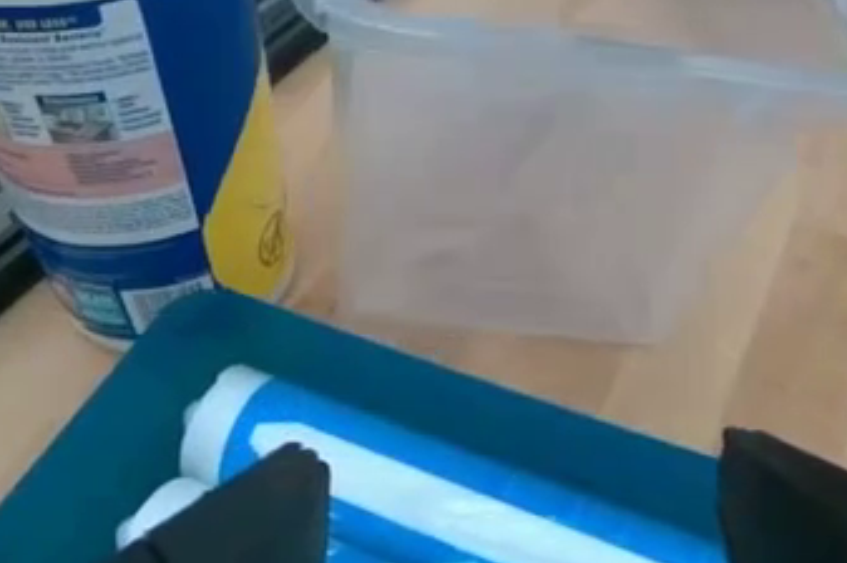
Question: What's the offset between my fingertips and the Lysol wipes seen at <96, 79>, per axis of my own frame in cm? Reply in plain English.
Answer: You'd move 12.3 centimeters to the left, 3.7 centimeters up and 17.6 centimeters forward.

Question: Side of the blue tray seen at <61, 508> with respect to the end effector: left or right? Reply in plain English.
Answer: My answer: left.

Question: Tool tip moves 5.5 centimeters along its heading. Still short of the blue tray seen at <61, 508> afterwards? Yes or no?
Answer: yes

